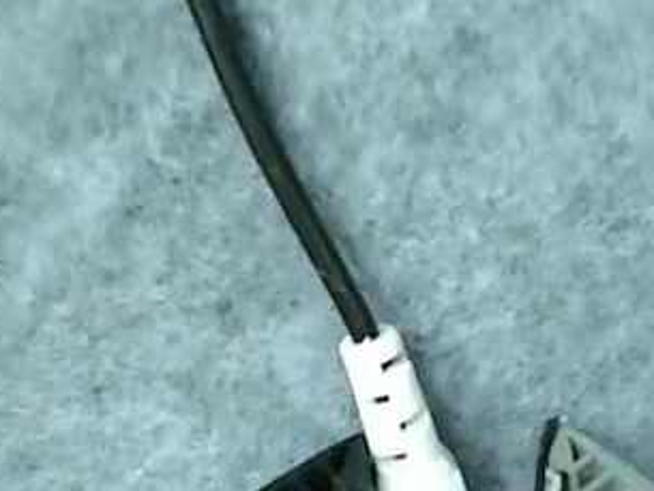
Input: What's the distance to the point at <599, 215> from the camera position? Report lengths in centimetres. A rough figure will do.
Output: 11 centimetres.
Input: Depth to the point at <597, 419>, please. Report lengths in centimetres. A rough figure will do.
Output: 12 centimetres.
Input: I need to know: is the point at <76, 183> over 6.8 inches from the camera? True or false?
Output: False.
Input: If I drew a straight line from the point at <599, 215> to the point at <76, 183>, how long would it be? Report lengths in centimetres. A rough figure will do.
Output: 6 centimetres.
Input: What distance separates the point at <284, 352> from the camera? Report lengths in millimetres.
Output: 120 millimetres.
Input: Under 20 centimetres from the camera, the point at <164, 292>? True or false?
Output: True.
